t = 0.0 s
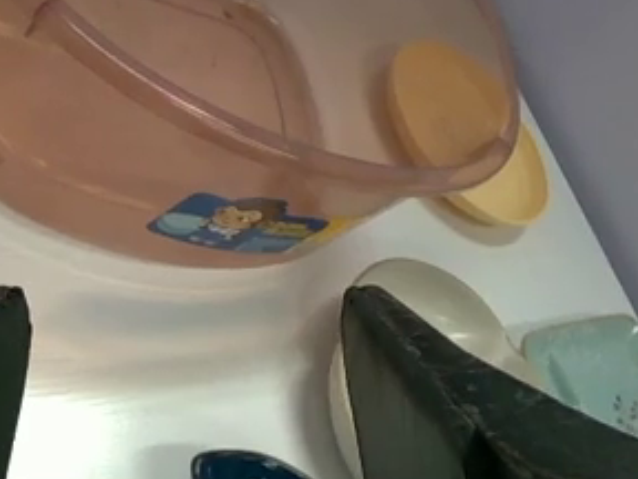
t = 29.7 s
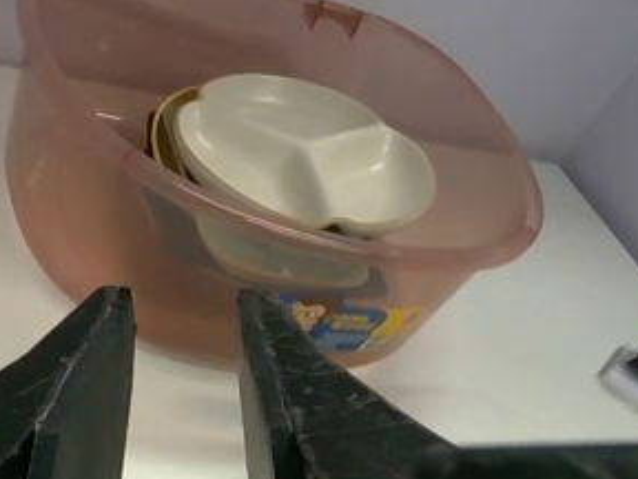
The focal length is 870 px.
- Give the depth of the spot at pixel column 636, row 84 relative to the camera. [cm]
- approx. 105.0 cm
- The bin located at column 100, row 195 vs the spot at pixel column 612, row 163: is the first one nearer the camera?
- yes
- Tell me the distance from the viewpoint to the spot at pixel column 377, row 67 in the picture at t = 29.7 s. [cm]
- approx. 79.6 cm
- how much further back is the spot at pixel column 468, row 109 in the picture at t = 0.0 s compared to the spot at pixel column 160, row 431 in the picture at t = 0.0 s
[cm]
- approx. 11.9 cm
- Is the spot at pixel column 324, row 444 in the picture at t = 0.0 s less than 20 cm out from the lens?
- no
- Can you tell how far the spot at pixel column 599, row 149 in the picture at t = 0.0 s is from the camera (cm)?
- approx. 93.9 cm
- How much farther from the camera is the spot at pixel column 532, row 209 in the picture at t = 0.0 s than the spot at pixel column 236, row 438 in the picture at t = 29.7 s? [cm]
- 26.6 cm
